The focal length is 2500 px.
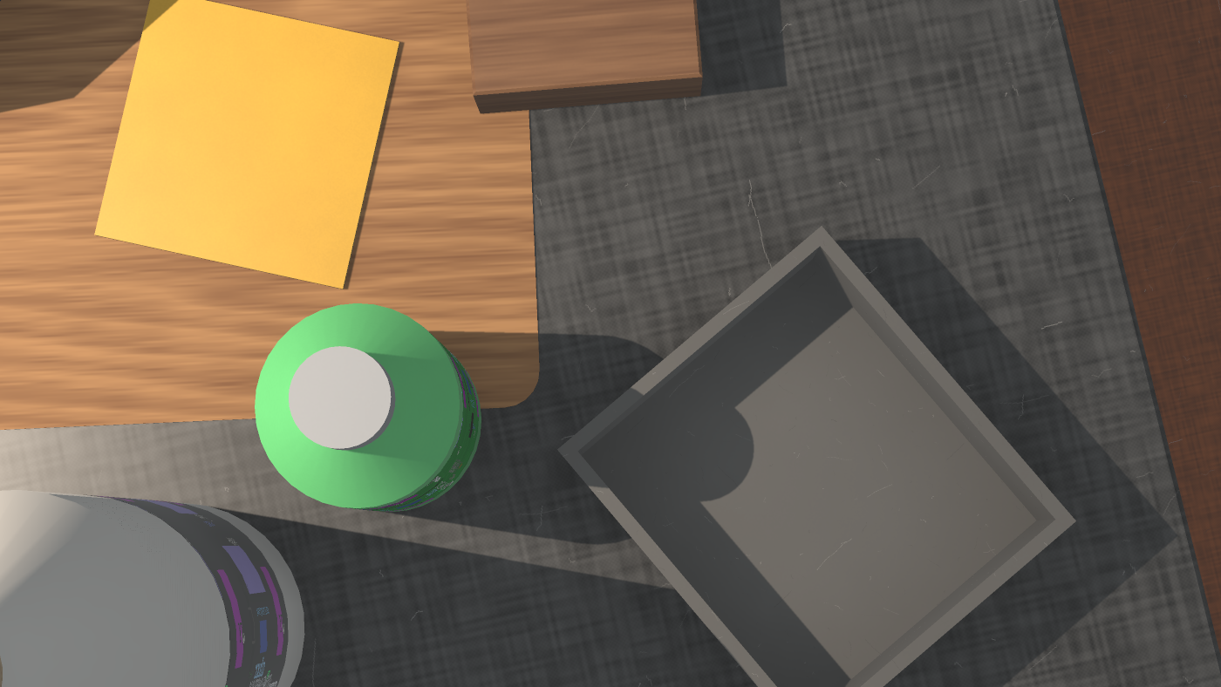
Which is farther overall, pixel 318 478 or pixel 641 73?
pixel 641 73

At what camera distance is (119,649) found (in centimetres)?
61.7

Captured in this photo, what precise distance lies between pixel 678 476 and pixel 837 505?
0.056 metres

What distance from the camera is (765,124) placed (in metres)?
0.880

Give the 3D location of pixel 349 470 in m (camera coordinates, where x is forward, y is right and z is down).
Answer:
(0.755, -0.079, 0.038)

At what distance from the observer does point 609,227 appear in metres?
0.878

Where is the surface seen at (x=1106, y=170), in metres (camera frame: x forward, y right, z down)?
(1.653, 0.328, -0.115)

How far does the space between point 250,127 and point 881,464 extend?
0.250 m

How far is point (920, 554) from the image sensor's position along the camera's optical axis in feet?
2.836

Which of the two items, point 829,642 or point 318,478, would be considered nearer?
point 318,478

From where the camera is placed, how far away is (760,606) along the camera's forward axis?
864 mm

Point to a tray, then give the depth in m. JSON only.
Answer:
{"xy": [816, 479], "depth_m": 0.867}

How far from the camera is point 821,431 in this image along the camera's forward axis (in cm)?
86.8

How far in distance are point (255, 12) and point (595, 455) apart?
0.197 metres

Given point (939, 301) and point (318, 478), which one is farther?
point (939, 301)

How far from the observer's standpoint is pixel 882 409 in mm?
869

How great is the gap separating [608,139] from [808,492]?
14.3cm

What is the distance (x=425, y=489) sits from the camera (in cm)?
79.6
